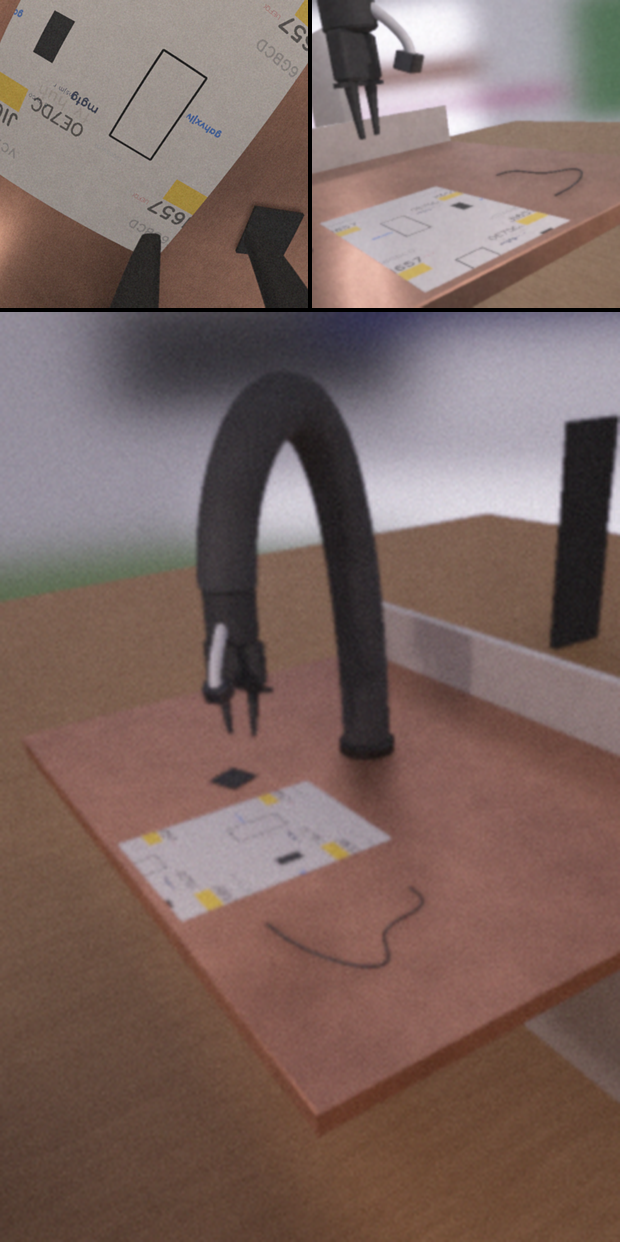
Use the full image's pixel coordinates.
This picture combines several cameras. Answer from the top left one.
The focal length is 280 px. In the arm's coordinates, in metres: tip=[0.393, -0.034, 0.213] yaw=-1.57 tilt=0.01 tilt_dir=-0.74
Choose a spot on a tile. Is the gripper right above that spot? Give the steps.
Tile: pixel (273, 226)
Spot straight below the gripper: (183, 129)
Error right in the picture: about 0.082 m
Error up in the picture: about -0.090 m
Picture right, in the arm's axes = (cos(yaw), sin(yaw)) = (cos(-1.57), sin(-1.57)) = (0.001, -1.000)
Picture up, in the arm's axes = (-sin(yaw), cos(yaw)) = (1.000, 0.001)
Move = error right * picture right + error up * picture up = 0.082 * (0.001, -1.000) + (-0.090) * (1.000, 0.001) = (-0.090, -0.082) m
Goal = tip + move = (0.393, -0.034) + (-0.090, -0.082) = (0.303, -0.116) m
Length of the move = sqrt((-0.090)^2 + (-0.082)^2) = 0.122 m
Lined up (within 0.02 m)? 0.122 >= 0.02, so no
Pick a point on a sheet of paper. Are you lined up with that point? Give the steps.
Sheet of paper: pixel (137, 101)
Spot straight below the gripper: (183, 129)
Error right in the picture: about -0.033 m
Error up in the picture: about 0.022 m
Picture right, in the arm's axes = (cos(yaw), sin(yaw)) = (cos(-1.57), sin(-1.57)) = (0.001, -1.000)
Picture up, in the arm's axes = (-sin(yaw), cos(yaw)) = (1.000, 0.001)
Move = error right * picture right + error up * picture up = -0.033 * (0.001, -1.000) + 0.022 * (1.000, 0.001) = (0.022, 0.033) m
Goal = tip + move = (0.393, -0.034) + (0.022, 0.033) = (0.415, -0.001) m
Length of the move = sqrt(0.022^2 + 0.033^2) = 0.040 m
Lined up (within 0.02 m)? 0.040 >= 0.02, so no
